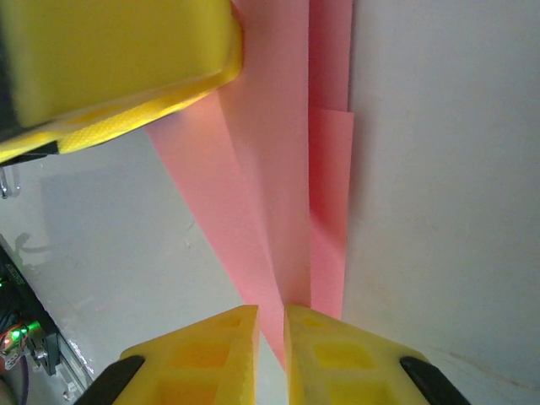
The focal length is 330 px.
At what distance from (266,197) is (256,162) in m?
0.011

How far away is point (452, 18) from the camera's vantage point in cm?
6.2

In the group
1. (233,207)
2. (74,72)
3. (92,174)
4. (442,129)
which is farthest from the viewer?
(92,174)

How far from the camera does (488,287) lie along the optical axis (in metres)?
0.069

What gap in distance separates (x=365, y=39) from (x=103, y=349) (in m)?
0.265

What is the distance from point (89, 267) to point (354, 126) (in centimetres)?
20.9

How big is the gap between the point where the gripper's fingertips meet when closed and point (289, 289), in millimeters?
10

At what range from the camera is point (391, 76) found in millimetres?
72

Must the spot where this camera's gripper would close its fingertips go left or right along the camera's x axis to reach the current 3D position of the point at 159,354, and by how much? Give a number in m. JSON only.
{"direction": "left", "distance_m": 0.023}

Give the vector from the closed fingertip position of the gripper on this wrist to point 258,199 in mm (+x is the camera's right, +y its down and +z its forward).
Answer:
(-4, -35, 7)

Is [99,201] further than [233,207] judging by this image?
Yes

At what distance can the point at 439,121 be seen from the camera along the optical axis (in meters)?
0.068

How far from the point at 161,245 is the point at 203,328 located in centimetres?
8.5

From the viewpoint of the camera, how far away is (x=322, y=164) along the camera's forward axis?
0.086 meters

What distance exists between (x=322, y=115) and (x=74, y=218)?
7.82 inches

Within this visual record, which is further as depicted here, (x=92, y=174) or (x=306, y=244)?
(x=92, y=174)

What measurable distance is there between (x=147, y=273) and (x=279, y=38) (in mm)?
133

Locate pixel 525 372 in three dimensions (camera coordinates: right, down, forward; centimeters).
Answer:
(5.3, 3.5, 6.8)

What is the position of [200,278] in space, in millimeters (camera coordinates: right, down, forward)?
(-28, 31, 138)

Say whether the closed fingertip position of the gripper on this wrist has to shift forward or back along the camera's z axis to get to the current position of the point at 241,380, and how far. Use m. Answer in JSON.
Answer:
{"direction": "back", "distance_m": 0.037}

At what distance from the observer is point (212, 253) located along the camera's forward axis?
0.128 metres

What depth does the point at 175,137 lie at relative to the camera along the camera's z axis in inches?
4.85

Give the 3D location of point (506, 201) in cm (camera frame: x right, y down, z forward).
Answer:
(4.6, 0.0, 6.3)

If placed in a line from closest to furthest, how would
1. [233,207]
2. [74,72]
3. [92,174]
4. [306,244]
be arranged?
1. [74,72]
2. [306,244]
3. [233,207]
4. [92,174]

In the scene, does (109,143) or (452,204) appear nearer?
(452,204)

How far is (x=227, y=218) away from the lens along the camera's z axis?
0.385 ft

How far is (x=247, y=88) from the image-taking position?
9.2 centimetres
